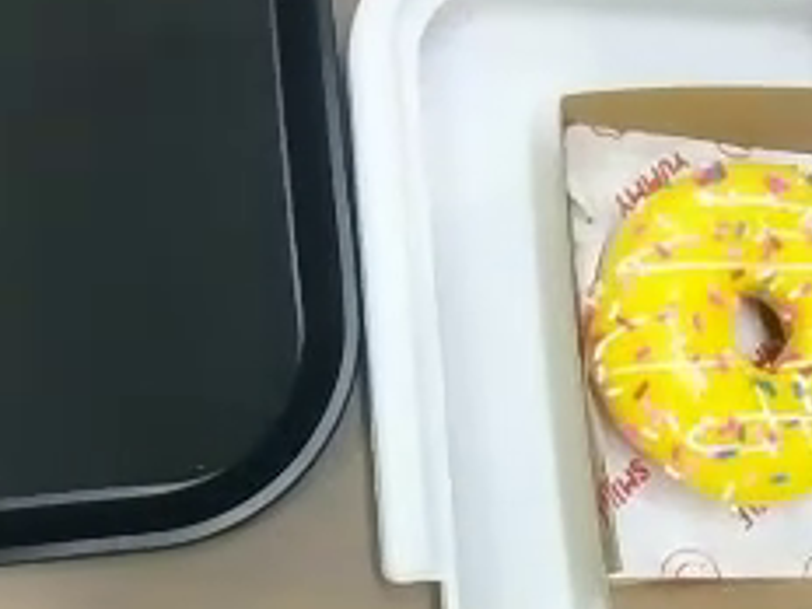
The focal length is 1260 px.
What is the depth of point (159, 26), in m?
0.33
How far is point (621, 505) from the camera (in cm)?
34.6
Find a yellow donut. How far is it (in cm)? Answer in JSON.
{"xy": [771, 425], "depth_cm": 31.9}
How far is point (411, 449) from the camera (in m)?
0.32
